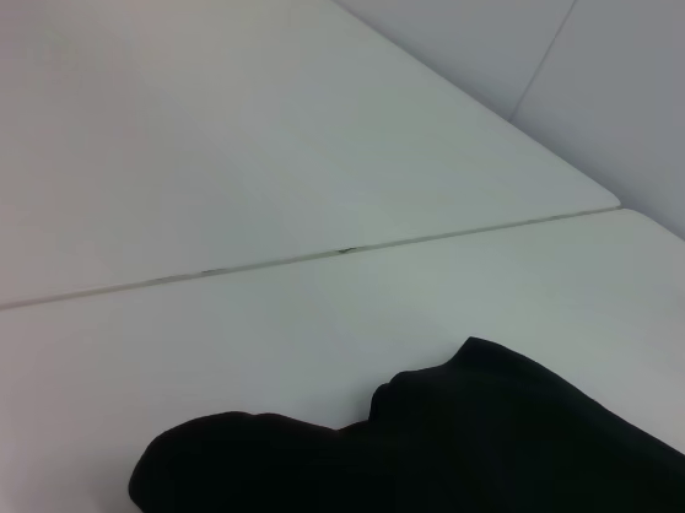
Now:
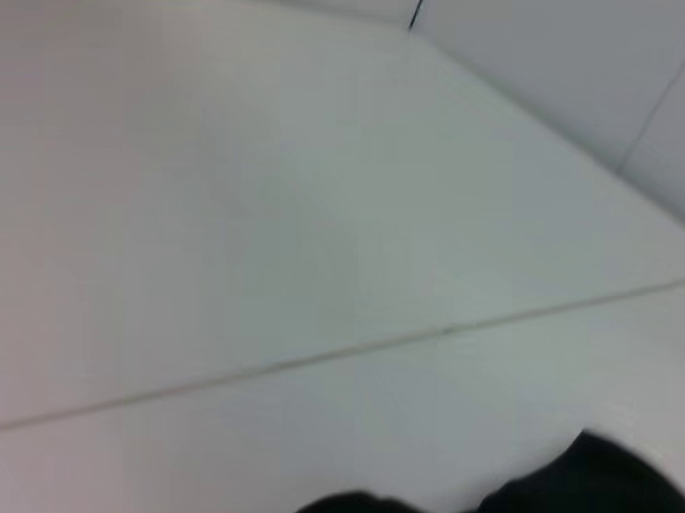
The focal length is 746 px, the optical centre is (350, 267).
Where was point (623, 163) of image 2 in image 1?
[514, 110]
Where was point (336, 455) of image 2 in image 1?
[228, 362]
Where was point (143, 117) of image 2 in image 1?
[11, 41]
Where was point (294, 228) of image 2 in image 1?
[180, 153]
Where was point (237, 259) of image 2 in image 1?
[118, 179]
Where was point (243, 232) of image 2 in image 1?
[125, 154]
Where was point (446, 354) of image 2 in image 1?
[342, 272]
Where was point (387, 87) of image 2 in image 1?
[279, 31]
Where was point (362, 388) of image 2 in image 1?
[255, 301]
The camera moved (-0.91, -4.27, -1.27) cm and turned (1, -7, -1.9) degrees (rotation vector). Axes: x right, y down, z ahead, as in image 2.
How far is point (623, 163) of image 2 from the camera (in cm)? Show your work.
In image 1: (514, 110)
Lens distortion: small
With the camera's turn undone = (514, 110) rotated by (-1, 7, 1.9) degrees = (617, 125)
Parallax in y = 125 - 163 = -38 px
Pixels from centre = 125 - 267 = -142 px
Depth = (focal length × move down - pixels from centre × move ahead) / parallax = (746 × (-4.27) - (-142) × (-1.27)) / (-38) = (-3185.42 - 180.34) / (-38) = -3365.76 / (-38) = 88.6 cm
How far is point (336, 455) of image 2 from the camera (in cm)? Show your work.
In image 1: (228, 362)
Lens distortion: small
With the camera's turn undone = (228, 362) rotated by (-1, 7, 1.9) degrees = (317, 371)
Parallax in y = 371 - 455 = -84 px
Pixels from centre = 371 - 267 = 104 px
Depth = (focal length × move down - pixels from centre × move ahead) / parallax = (746 × (-4.27) - 104 × (-1.27)) / (-84) = (-3185.42 - (-132.08)) / (-84) = -3053.34 / (-84) = 36.3 cm
